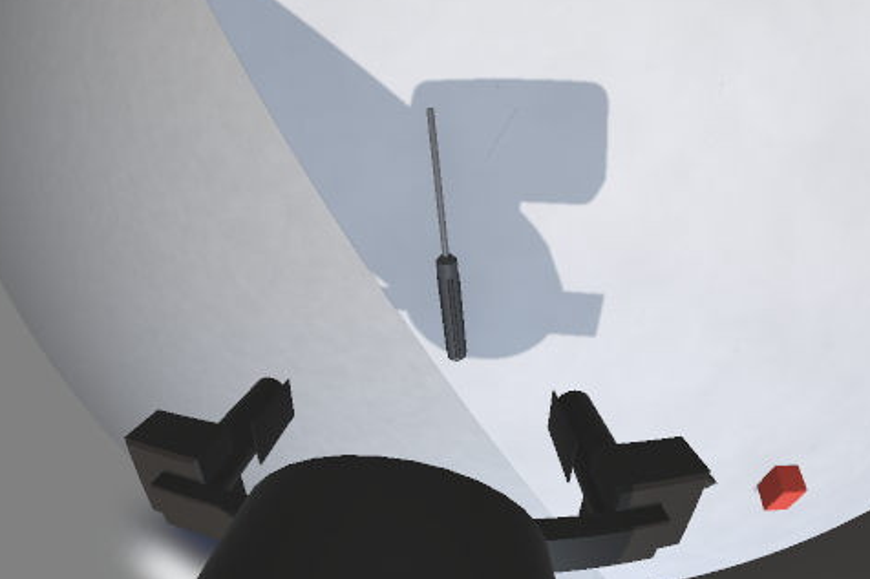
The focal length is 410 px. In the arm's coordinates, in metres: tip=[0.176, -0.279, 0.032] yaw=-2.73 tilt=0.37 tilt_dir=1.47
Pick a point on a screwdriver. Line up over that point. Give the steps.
Screwdriver: pixel (446, 265)
Going straight down, the gripper lands at: (470, 263)
Offset right in the image ≈ -0.009 m
Offset up in the image ≈ 0.003 m
Image right, in the arm's axes = (cos(yaw), sin(yaw)) = (cos(-2.73), sin(-2.73)) = (-0.916, -0.400)
Image up, in the arm's axes = (-sin(yaw), cos(yaw)) = (0.400, -0.916)
Move = offset right × image right + offset up × image up = -0.009 × (-0.916, -0.400) + 0.003 × (0.400, -0.916) = (0.009, 0.001) m
New position = tip + move = (0.176, -0.279) + (0.009, 0.001) = (0.185, -0.278) m
Length of the move = √(0.009² + 0.001²) = 0.009 m
Already lined up (within 0.02 m)? 0.009 < 0.02, so yes
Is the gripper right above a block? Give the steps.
Block: pixel (781, 488)
Going straight down, the gripper lands at: (470, 263)
Offset right in the image ≈ 0.258 m
Offset up in the image ≈ -0.152 m
Image right, in the arm's axes = (cos(yaw), sin(yaw)) = (cos(-2.73), sin(-2.73)) = (-0.916, -0.400)
Image up, in the arm's axes = (-sin(yaw), cos(yaw)) = (0.400, -0.916)
Move = offset right × image right + offset up × image up = 0.258 × (-0.916, -0.400) + (-0.152) × (0.400, -0.916) = (-0.297, 0.036) m
New position = tip + move = (0.176, -0.279) + (-0.297, 0.036) = (-0.121, -0.243) m
Length of the move = √((-0.297)² + 0.036²) = 0.299 m
Lined up (within 0.02 m)? 0.299 ≥ 0.02, so no
